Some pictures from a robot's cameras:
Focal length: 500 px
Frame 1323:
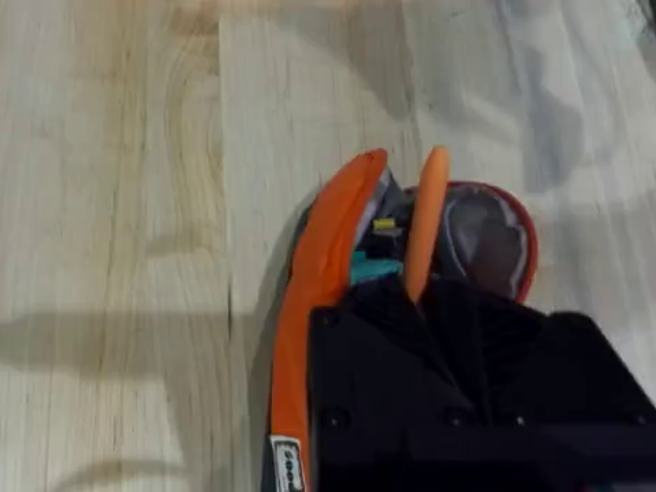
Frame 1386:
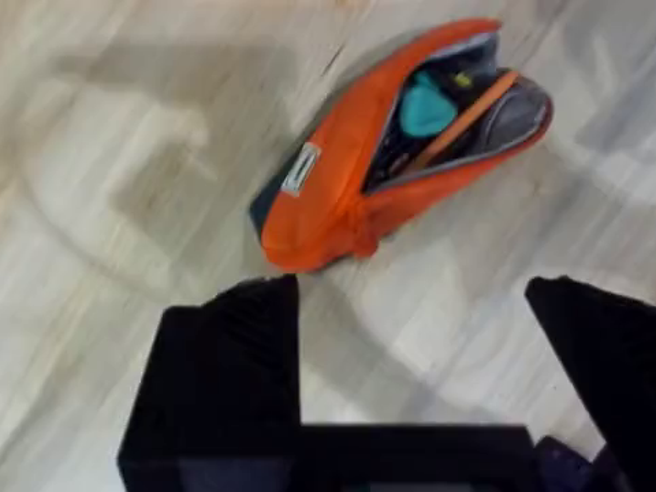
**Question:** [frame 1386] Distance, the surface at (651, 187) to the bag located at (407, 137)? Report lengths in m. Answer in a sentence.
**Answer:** The straight-line distance between the surface at (651, 187) and the bag located at (407, 137) is 0.262 m.

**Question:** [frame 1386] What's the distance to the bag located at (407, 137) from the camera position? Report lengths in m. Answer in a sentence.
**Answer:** The range from the camera to the bag located at (407, 137) is 0.373 m.

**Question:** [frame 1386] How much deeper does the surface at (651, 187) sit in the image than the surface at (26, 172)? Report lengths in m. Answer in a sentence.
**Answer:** The difference in camera distance, the surface at (651, 187) minus the surface at (26, 172), is 0.130 m.

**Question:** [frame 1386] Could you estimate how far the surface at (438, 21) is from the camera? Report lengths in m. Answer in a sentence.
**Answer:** The estimated depth of the surface at (438, 21) from the camera is 0.400 m.

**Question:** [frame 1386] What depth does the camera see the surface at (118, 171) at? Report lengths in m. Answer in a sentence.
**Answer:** Seen from the camera, the surface at (118, 171) lies at a depth of 0.362 m.

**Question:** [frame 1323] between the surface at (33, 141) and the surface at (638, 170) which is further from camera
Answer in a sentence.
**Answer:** Of the surface at (33, 141) and the surface at (638, 170), the one farther from the camera is the surface at (638, 170).

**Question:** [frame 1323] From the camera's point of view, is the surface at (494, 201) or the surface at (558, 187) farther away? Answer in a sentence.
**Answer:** Comparing how far the surface at (558, 187) and the surface at (494, 201) are from the camera, the farther is the surface at (558, 187).

